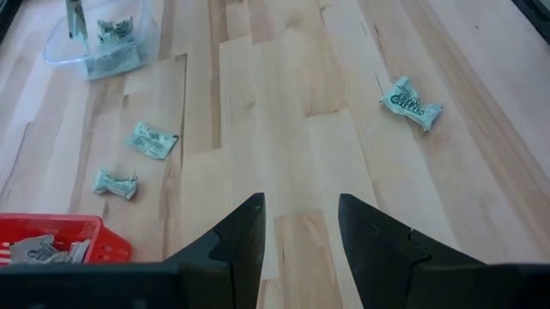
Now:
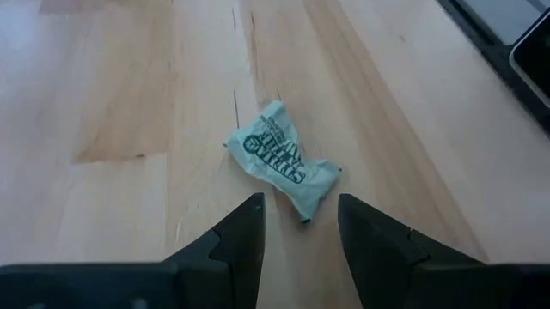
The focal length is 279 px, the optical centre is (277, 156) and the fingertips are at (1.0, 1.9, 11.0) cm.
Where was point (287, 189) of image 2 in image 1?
[415, 118]
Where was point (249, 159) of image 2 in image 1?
[394, 106]
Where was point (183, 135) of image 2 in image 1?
[354, 98]
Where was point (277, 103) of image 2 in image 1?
[404, 78]
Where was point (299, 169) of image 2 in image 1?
[420, 109]
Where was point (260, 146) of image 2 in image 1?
[399, 100]
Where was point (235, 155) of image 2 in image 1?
[387, 105]
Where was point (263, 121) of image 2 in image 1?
[398, 88]
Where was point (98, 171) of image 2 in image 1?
[318, 119]
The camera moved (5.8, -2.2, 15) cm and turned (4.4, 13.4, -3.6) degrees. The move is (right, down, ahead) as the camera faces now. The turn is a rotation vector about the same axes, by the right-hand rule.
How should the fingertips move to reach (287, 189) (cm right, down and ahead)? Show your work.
Match in image 1: (415, 118)
Lens distortion: small
Corrected for the turn = (415, 118) rotated by (-4.4, -13.4, 3.6) degrees = (342, 148)
Shift in x = 342 - 287 = 55 px
Pixels from centre = 342 - 277 = 65 px
Depth = (focal length × move right - pixels from centre × move ahead) / shift = (279 × 5.8 - 65 × 15) / 55 = (1618.2 - 975) / 55 = 643.2 / 55 = 11.7 cm
Right of the camera = (x - centre x) × depth / focal length = (287 - 277) × 11.7 / 279 = 0.4 cm
Down from the camera = (y - centre y) × depth / focal length = (189 - 156) × 11.7 / 279 = 1.4 cm
Offset = (right, down, depth) - fingertips = (0.4, 1.4, 11.7) - (1.0, 1.9, 11.0) = (-0.6, -0.5, 0.7) cm
Would the fingertips close on that exact spot? maybe
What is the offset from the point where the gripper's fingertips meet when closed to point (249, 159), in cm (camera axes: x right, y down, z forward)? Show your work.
Match in image 1: (394, 106)
Lens distortion: small
Corrected for the turn = (394, 106) rotated by (-4.4, -13.4, 3.6) degrees = (324, 135)
Shift in x = 324 - 249 = 75 px
Pixels from centre = 324 - 277 = 47 px
Depth = (focal length × move right - pixels from centre × move ahead) / shift = (279 × 5.8 - 47 × 15) / 75 = (1618.2 - 705) / 75 = 913.2 / 75 = 12.2 cm
Right of the camera = (x - centre x) × depth / focal length = (249 - 277) × 12.2 / 279 = -1.2 cm
Down from the camera = (y - centre y) × depth / focal length = (159 - 156) × 12.2 / 279 = 0.1 cm
Offset = (right, down, depth) - fingertips = (-1.2, 0.1, 12.2) - (1.0, 1.9, 11.0) = (-2.2, -1.8, 1.2) cm
Would the fingertips close on that exact spot? no
